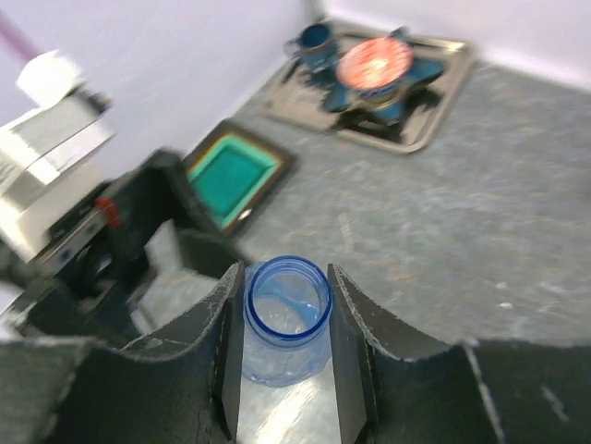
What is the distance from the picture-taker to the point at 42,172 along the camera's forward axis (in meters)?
0.15

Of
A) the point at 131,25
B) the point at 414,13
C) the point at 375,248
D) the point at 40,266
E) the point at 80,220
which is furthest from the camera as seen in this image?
the point at 414,13

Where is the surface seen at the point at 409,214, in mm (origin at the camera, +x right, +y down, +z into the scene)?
(171, -13, 533)

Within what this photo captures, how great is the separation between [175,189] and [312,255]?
1.123 ft

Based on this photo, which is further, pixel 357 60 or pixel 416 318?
pixel 357 60

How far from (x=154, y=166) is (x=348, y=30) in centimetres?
70.4

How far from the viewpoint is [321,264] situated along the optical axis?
542mm

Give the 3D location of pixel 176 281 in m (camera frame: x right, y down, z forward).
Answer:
(-0.198, 0.100, 0.611)

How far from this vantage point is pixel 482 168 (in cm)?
53.0

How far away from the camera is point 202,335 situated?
0.08m

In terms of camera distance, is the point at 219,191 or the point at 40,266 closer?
the point at 40,266

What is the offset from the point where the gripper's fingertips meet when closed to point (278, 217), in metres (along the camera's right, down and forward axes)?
(-0.024, -0.029, 0.457)

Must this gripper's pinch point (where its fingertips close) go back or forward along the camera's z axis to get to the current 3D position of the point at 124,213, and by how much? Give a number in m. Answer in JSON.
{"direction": "forward", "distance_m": 0.064}

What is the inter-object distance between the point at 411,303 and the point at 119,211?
15.23 inches

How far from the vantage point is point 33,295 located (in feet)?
0.50

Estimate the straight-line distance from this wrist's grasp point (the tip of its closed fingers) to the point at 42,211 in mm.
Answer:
126

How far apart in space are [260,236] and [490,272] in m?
0.34

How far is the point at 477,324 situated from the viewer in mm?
439

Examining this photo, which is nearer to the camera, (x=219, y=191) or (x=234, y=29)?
(x=219, y=191)

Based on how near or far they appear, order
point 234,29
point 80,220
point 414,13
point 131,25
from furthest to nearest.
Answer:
point 234,29, point 414,13, point 131,25, point 80,220

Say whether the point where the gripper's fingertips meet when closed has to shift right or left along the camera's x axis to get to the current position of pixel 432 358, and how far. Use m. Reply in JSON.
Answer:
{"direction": "right", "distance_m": 0.018}

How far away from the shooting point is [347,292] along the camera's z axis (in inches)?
4.35

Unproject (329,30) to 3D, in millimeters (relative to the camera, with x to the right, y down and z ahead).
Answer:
(68, -369, 688)

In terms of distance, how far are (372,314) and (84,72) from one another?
677 millimetres

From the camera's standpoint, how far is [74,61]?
57.6 cm

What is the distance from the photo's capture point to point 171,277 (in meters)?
0.62

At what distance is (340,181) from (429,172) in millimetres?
140
